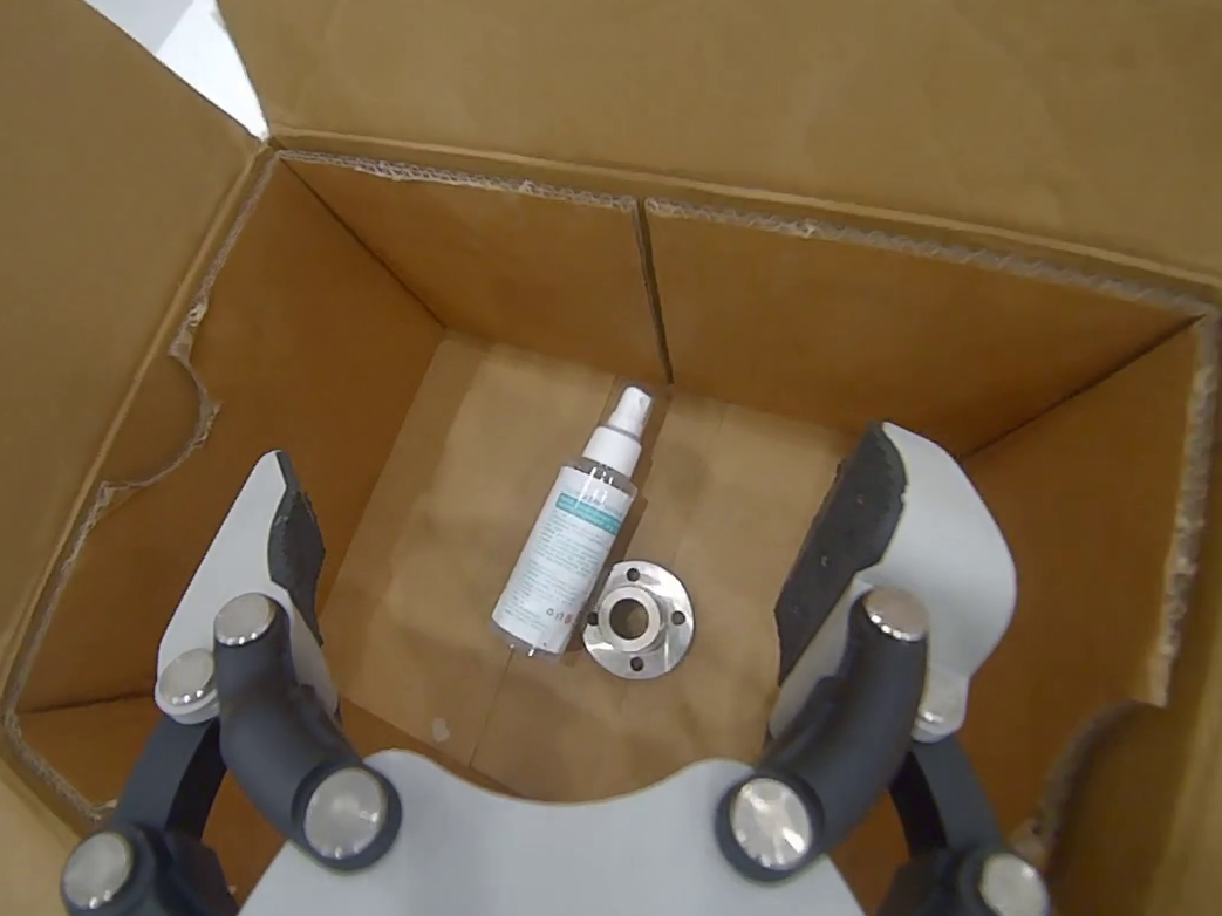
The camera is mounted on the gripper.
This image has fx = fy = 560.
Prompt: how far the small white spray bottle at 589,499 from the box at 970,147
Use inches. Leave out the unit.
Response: 7.6

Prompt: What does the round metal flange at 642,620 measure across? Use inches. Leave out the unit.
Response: 2.0

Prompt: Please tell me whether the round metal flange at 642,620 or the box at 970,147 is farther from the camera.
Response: round metal flange

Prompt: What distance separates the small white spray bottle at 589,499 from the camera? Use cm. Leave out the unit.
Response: 26.7

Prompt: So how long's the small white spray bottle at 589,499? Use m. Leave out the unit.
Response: 0.139

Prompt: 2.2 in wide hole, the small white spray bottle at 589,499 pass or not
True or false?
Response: true

